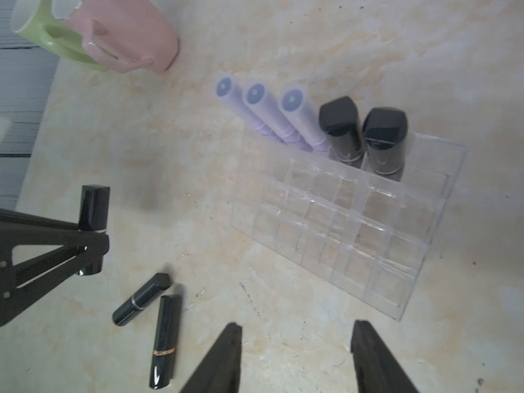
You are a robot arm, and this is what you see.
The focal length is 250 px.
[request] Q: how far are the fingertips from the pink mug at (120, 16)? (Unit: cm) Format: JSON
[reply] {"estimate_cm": 33.6}
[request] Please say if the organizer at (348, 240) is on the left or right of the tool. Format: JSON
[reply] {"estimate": "right"}
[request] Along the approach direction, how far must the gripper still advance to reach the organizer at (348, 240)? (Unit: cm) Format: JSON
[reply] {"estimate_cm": 10.3}
